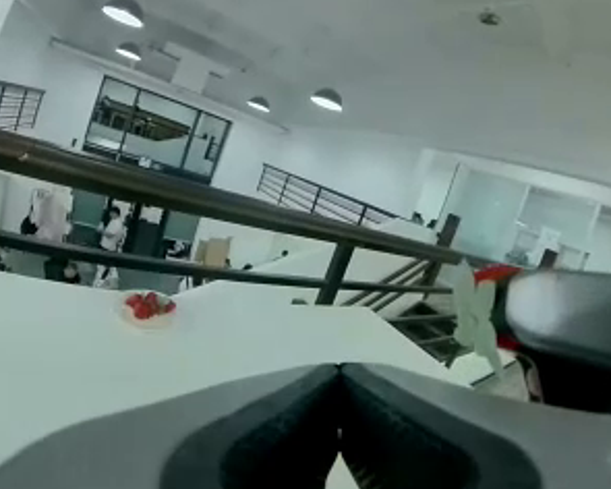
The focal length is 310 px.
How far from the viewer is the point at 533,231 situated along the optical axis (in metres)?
4.76

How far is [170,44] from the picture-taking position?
5553mm

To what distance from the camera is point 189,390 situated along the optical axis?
0.48m

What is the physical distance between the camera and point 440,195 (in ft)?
18.40

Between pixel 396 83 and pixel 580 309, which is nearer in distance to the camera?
pixel 580 309

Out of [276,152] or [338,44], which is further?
[276,152]

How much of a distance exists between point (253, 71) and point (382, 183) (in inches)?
160.03

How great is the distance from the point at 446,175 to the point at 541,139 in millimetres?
2025

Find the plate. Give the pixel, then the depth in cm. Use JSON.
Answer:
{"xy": [146, 324], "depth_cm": 58.6}

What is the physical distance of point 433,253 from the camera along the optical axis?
1.48 metres

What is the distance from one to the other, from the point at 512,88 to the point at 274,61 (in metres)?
4.82

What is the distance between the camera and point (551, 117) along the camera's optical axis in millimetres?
3400

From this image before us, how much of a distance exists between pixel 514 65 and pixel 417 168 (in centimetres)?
242.2

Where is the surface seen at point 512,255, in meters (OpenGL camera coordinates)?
(3.782, -0.267, -5.042)

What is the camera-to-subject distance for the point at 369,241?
1.16 m

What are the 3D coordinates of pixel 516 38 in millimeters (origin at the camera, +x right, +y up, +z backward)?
(2627, 2595, -2935)

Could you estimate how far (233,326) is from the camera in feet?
2.34

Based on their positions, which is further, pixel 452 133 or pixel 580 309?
pixel 452 133
